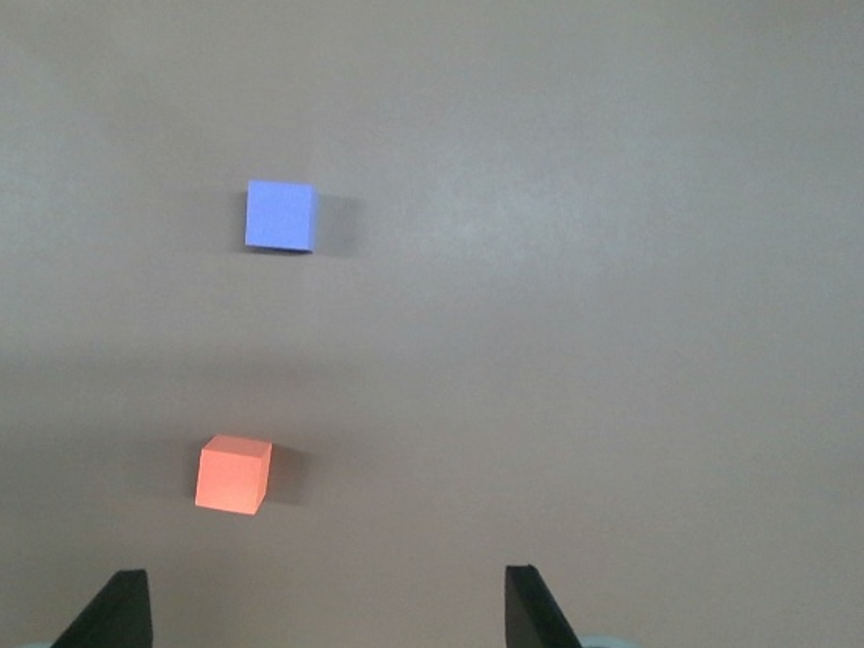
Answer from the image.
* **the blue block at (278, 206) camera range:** 57 centimeters.
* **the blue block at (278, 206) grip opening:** 6 centimeters.
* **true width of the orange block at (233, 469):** 7 centimeters.
